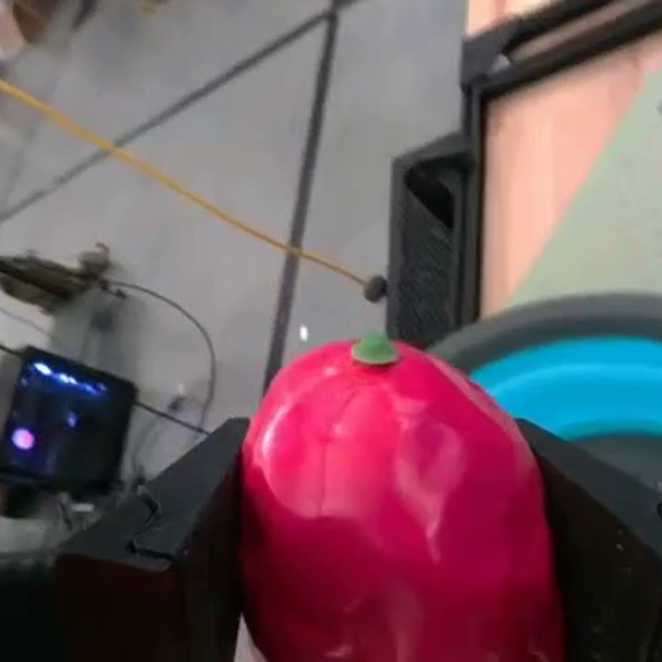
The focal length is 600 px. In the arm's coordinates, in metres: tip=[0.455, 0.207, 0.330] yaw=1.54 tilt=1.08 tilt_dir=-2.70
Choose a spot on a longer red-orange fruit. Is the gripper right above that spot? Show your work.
Longer red-orange fruit: at (390, 497)
Spot straight below the gripper: (381, 440)
Offset right in the image ≈ 0.018 m
Offset up in the image ≈ -0.018 m
Image right, in the arm's axes = (cos(yaw), sin(yaw)) = (cos(1.54), sin(1.54)) = (0.031, 1.000)
Image up, in the arm's axes = (-sin(yaw), cos(yaw)) = (-1.000, 0.031)
Move = offset right · image right + offset up · image up = 0.018 · (0.031, 1.000) + (-0.018) · (-1.000, 0.031) = (0.019, 0.017) m
Goal = tip + move = (0.455, 0.207) + (0.019, 0.017) = (0.474, 0.224) m
Length of the move = √(0.019² + 0.017²) = 0.025 m
Lined up (within 0.02 m)? 0.025 ≥ 0.02, so no
